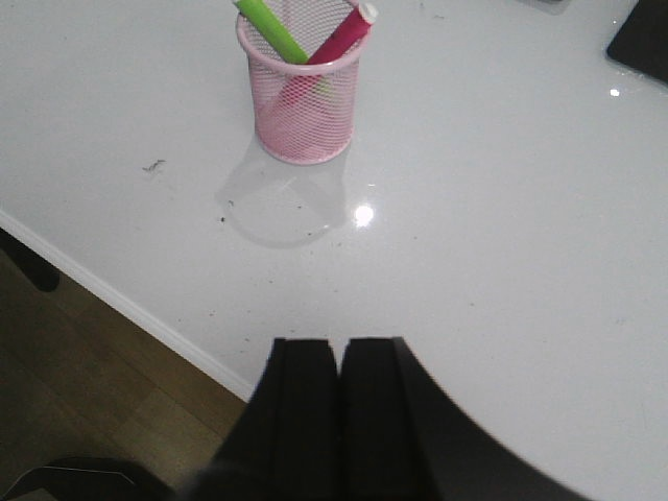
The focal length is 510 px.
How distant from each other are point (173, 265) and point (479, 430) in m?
0.306

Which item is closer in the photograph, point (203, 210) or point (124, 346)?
point (203, 210)

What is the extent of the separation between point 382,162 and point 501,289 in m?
0.134

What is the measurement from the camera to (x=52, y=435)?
97.5 cm

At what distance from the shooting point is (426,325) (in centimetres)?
34.5

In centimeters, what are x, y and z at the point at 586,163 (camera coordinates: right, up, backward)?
(20.8, 6.1, -42.1)

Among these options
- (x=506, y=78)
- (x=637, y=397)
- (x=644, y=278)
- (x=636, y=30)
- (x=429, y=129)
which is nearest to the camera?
(x=637, y=397)

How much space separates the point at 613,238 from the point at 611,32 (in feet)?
0.795

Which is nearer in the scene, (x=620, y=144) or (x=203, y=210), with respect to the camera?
(x=203, y=210)

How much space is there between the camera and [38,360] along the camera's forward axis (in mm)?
1044

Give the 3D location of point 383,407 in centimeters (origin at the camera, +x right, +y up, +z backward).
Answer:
(0.9, -3.0, -9.1)

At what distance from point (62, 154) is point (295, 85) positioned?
0.649 ft

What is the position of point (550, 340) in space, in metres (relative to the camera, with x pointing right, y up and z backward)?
(0.146, -0.068, -0.343)

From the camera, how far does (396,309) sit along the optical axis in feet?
1.145

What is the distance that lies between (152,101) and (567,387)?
0.379m

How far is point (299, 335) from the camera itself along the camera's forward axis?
0.337 meters

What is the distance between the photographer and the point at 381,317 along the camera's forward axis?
0.345 metres

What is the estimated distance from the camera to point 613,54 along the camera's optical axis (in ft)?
1.593

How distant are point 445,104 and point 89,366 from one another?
35.98 inches

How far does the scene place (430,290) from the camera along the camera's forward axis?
357 mm

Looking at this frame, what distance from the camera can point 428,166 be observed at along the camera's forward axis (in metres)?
0.412

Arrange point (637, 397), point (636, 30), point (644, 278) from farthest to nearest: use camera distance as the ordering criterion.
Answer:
1. point (636, 30)
2. point (644, 278)
3. point (637, 397)

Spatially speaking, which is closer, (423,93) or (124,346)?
(423,93)
